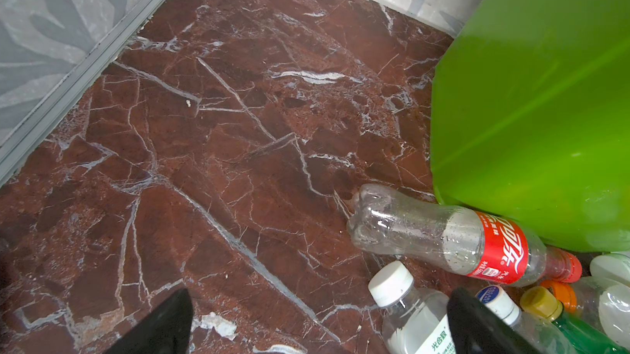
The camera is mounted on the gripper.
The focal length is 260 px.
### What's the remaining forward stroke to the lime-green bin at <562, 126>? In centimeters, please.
I'd say 10.2 centimeters.

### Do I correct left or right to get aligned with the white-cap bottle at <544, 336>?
Right, I think.

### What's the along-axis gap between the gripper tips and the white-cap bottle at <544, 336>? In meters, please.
0.070 meters.

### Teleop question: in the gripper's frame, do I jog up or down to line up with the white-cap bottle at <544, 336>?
Go down.

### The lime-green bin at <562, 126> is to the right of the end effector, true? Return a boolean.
true

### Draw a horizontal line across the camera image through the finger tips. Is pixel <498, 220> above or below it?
Pixel <498, 220> appears above the finger tips in the camera image.

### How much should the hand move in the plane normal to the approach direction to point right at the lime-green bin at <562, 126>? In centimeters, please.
It's 16.6 centimeters right and 2.6 centimeters up in the gripper's frame.

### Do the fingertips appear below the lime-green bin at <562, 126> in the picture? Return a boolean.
True.

